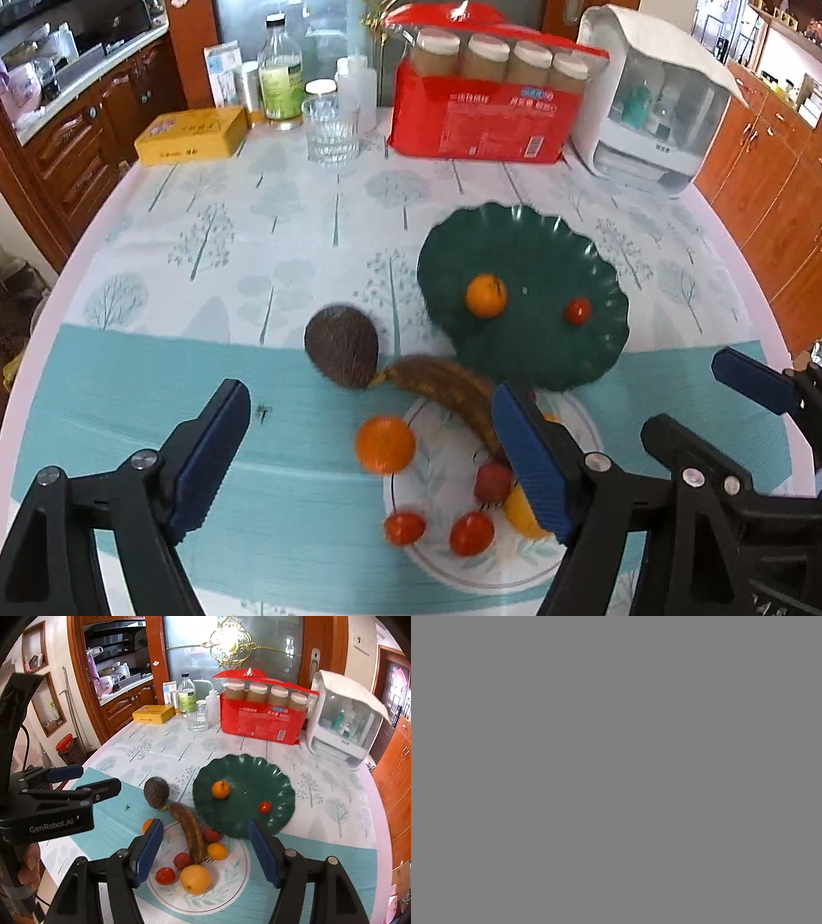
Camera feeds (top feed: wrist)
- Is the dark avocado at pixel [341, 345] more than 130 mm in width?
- Nope
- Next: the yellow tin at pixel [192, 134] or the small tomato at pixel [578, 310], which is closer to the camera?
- The small tomato
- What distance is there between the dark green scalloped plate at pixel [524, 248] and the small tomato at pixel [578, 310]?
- 106 mm
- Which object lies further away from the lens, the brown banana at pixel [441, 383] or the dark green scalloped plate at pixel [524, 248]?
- The dark green scalloped plate
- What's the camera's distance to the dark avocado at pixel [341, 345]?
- 283 mm
